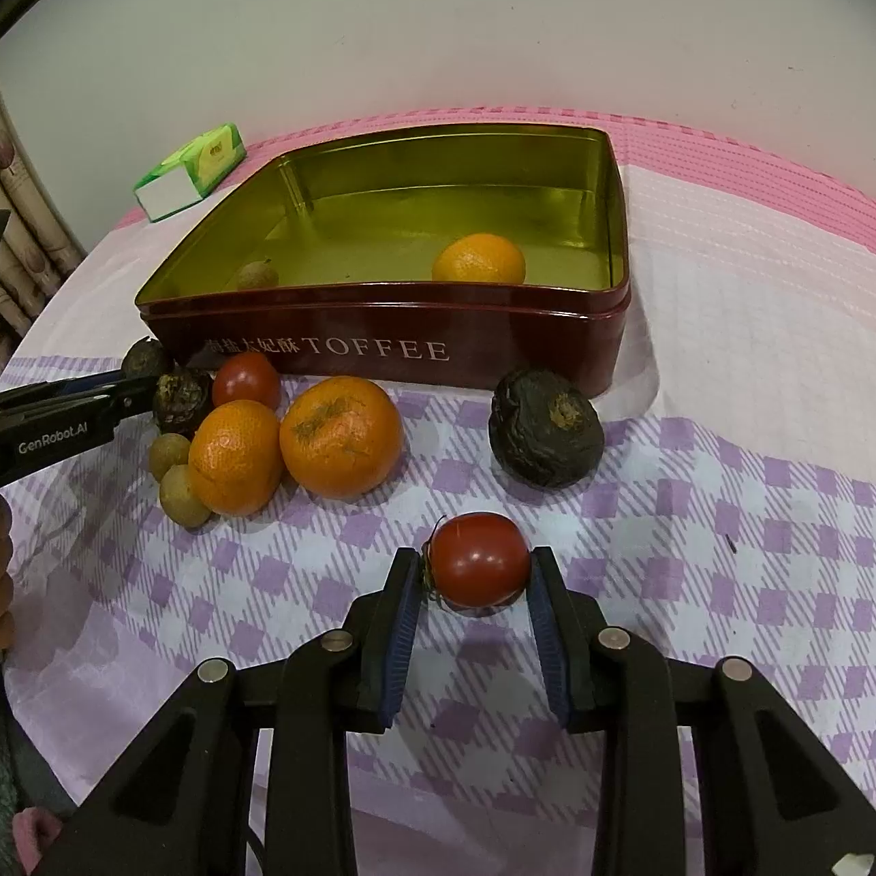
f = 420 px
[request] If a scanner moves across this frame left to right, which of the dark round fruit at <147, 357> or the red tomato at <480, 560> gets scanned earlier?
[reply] the dark round fruit
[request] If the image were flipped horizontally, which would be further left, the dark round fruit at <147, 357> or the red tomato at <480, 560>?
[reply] the red tomato
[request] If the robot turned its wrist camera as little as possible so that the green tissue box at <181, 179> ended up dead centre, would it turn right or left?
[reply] left
